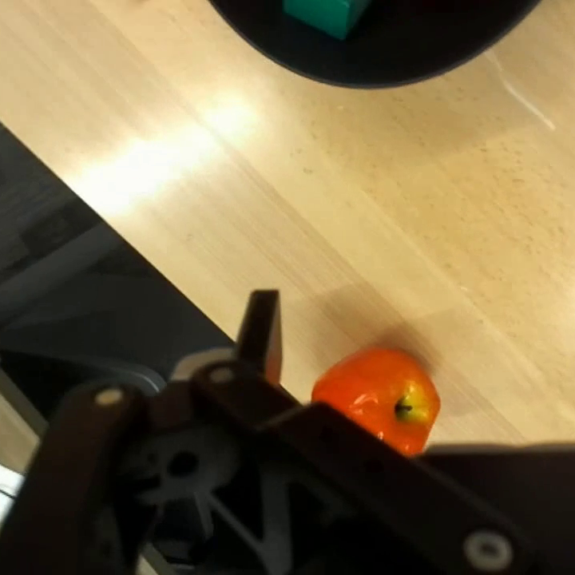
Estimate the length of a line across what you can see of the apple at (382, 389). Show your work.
Physical size ≈ 7.0 cm
Opposite edges: (337, 363), (436, 421)
Size in pixels = √((436 - 337)² + (421 - 363)²) = 115 px
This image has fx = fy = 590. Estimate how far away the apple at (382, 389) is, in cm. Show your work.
Distance from the camera = focal length × physical size / size in pixels = 590 × 7.0 / 115 = 35.9 cm
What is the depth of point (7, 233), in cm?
182.8
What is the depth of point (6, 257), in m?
1.886
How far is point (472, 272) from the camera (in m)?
0.347
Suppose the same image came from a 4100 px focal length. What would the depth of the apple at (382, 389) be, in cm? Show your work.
Distance from the camera = focal length × physical size / size in pixels = 4100 × 7.0 / 115 = 249.6 cm
